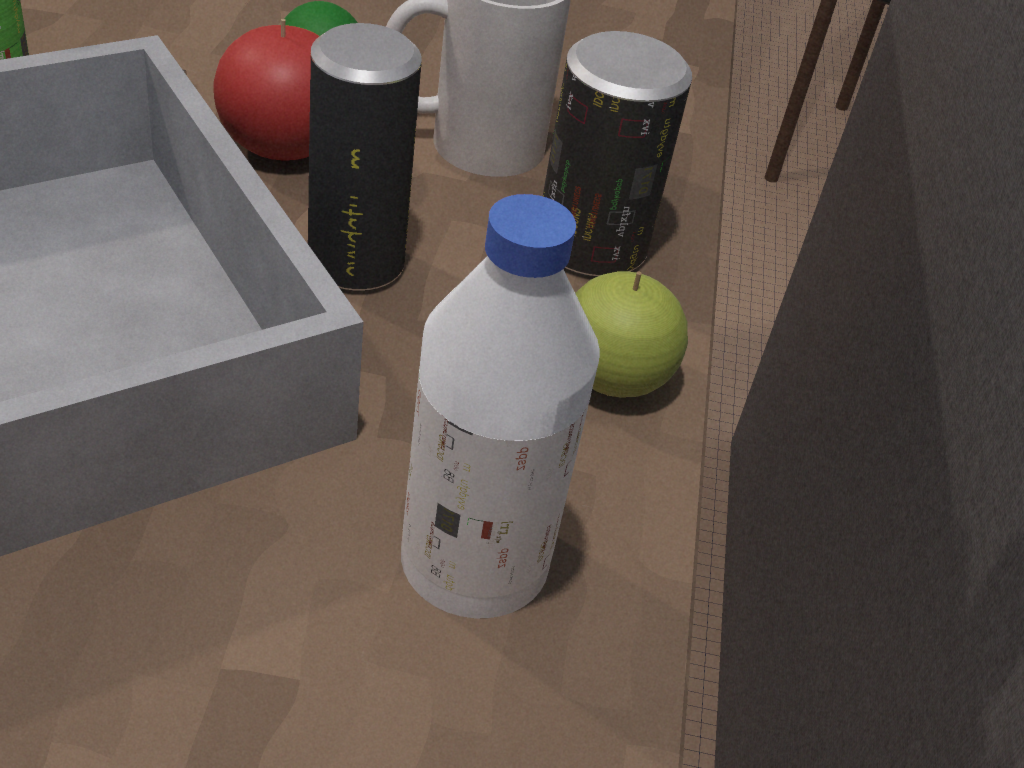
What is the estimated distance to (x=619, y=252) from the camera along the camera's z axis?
69.0 centimetres

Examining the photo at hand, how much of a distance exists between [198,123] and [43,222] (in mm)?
112

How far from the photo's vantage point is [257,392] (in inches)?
21.06

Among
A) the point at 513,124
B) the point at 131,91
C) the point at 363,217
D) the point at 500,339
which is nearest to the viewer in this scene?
the point at 500,339

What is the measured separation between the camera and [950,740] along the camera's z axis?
0.790 meters

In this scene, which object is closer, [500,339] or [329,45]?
[500,339]

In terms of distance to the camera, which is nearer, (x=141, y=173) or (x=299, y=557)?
(x=299, y=557)

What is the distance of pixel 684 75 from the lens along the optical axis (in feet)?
2.089

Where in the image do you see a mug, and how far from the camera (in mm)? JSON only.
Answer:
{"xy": [493, 80], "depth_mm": 718}

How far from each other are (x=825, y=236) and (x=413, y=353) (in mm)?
1019

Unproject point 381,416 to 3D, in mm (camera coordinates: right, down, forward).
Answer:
(-64, 16, 605)

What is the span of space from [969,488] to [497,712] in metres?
0.481

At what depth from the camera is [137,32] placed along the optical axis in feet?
2.731

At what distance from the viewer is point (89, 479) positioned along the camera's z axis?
51.7cm

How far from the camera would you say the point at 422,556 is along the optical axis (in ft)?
1.688

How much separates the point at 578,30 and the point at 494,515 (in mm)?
536

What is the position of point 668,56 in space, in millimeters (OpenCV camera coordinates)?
(82, -171, 649)

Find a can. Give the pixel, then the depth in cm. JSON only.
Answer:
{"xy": [615, 145], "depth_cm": 64.0}

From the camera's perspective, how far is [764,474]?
1.620m
